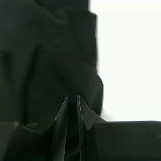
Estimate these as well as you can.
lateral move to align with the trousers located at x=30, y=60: left 0.063 m
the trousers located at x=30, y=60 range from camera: 0.191 m
